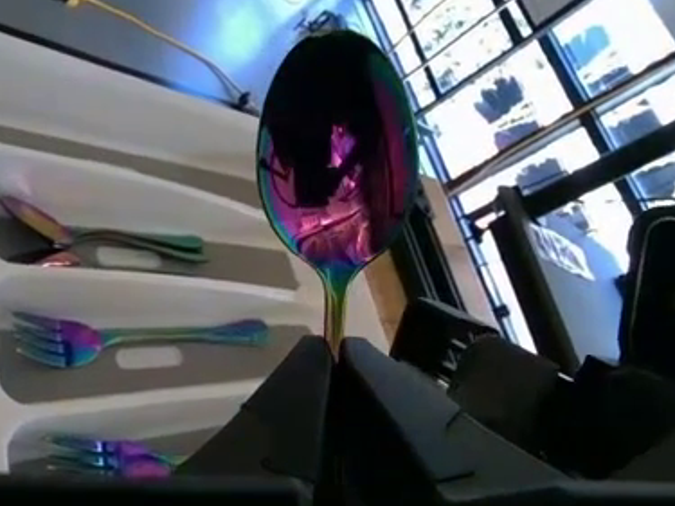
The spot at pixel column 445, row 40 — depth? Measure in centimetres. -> 334.6
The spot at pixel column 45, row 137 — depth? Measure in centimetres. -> 31.9
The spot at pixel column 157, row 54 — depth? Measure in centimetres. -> 208.4
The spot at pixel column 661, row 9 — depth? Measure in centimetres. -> 287.2
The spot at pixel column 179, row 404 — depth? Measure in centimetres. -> 29.0
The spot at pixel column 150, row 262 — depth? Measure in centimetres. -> 33.8
